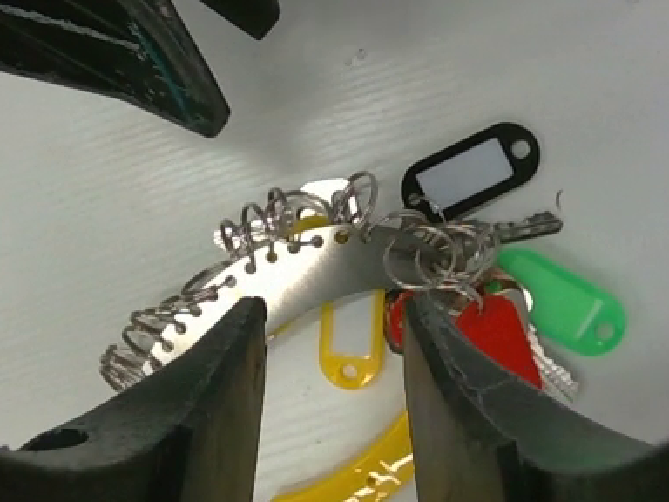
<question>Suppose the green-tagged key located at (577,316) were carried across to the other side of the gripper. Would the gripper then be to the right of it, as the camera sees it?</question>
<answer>yes</answer>
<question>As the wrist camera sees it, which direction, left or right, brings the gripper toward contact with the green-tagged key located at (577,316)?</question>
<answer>right</answer>
